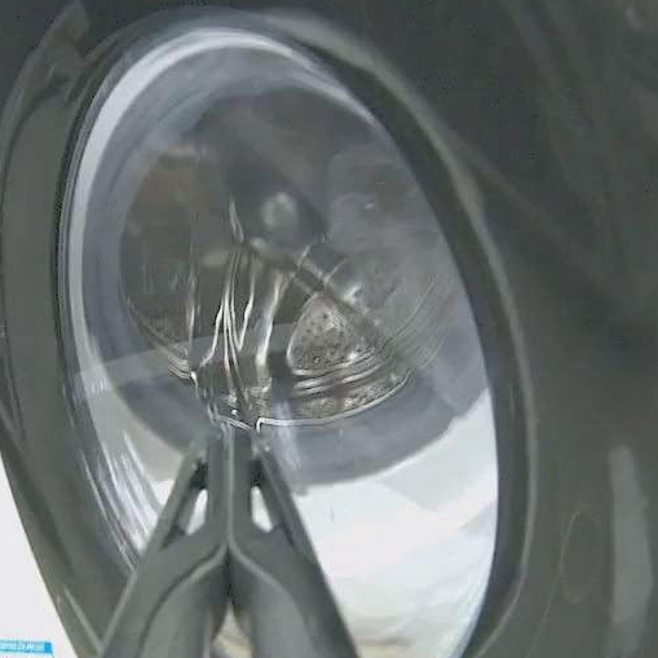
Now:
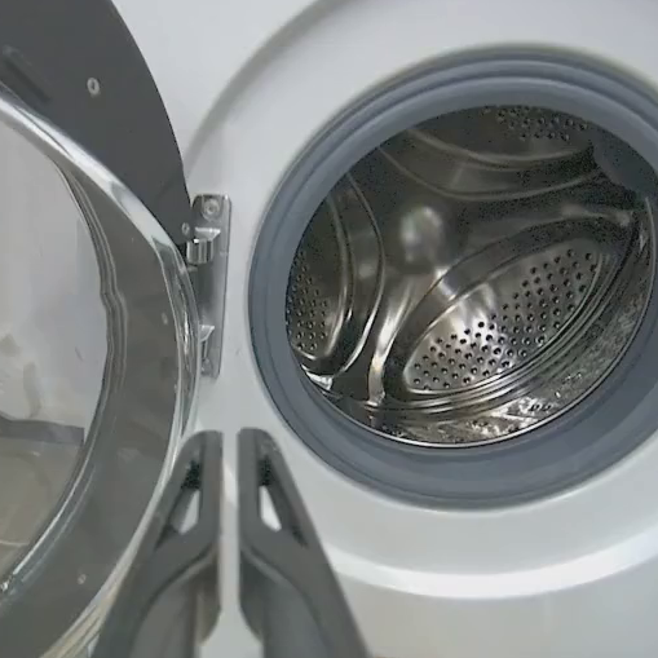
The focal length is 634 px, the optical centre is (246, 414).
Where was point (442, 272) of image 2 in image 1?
[301, 258]
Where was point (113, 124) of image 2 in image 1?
out of view
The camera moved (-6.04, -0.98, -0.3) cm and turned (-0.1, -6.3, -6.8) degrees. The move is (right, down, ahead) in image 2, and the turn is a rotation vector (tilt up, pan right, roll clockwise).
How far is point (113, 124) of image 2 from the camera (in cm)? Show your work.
In image 1: out of view, so can't triangulate
Depth ≈ 33.5 cm
